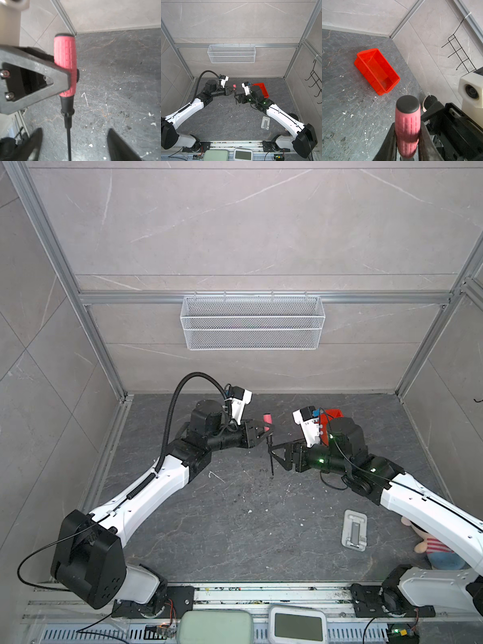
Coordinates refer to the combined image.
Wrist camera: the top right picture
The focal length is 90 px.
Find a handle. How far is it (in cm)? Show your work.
Location: (407, 125)
Endpoints: (395, 126), (420, 127)
Apparent size = √((420 - 395)² + (127 - 126)²) = 25 px
True size ≈ 1.9 cm
Depth = focal length × true size / apparent size = 90 × 1.9 / 25 = 6.8 cm
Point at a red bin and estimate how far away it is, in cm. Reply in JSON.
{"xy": [365, 69], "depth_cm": 37.9}
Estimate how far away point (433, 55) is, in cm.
67.6
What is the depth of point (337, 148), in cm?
24.8
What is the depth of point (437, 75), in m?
0.70
